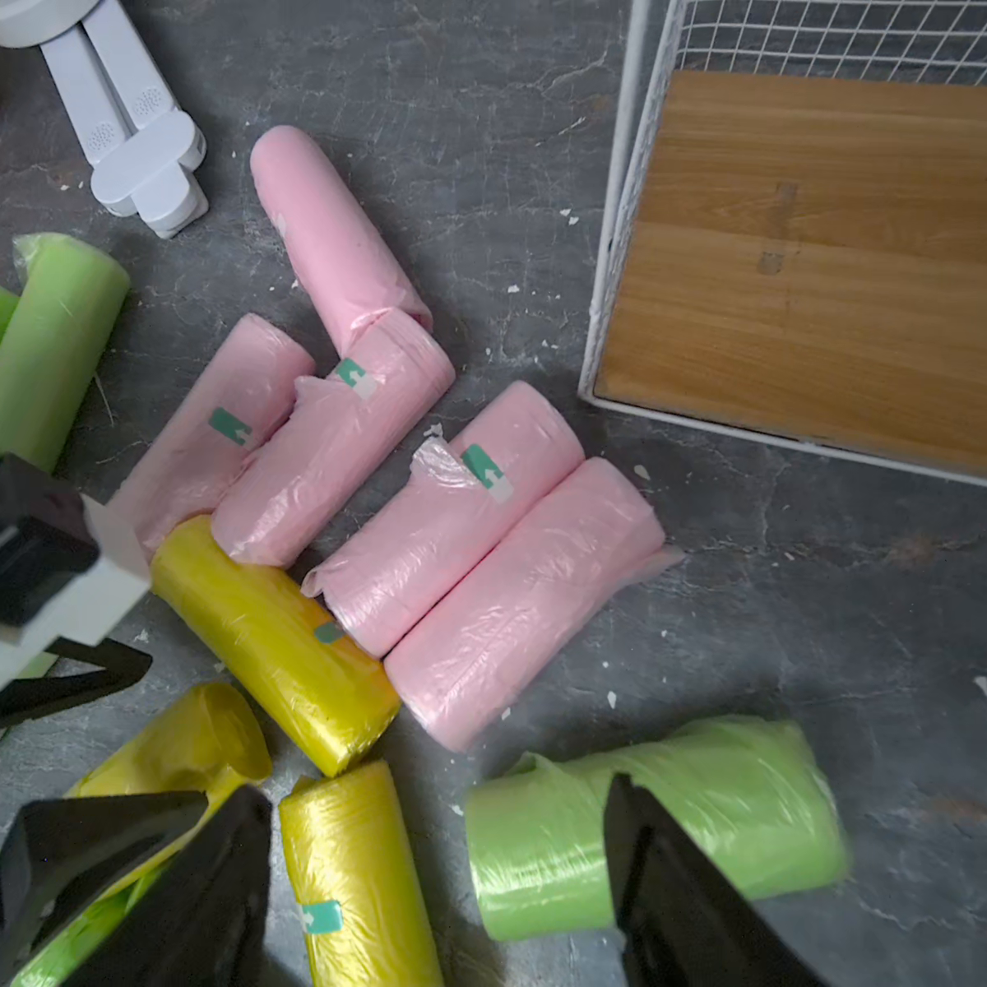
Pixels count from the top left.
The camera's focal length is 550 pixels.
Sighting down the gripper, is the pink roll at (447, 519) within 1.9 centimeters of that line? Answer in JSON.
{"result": false}
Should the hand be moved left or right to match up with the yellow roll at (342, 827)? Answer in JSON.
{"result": "left"}
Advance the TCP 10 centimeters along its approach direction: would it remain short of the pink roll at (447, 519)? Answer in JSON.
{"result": true}
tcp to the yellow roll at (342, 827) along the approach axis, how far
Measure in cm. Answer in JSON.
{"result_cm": 8.2}
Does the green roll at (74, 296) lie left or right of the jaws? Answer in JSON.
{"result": "left"}
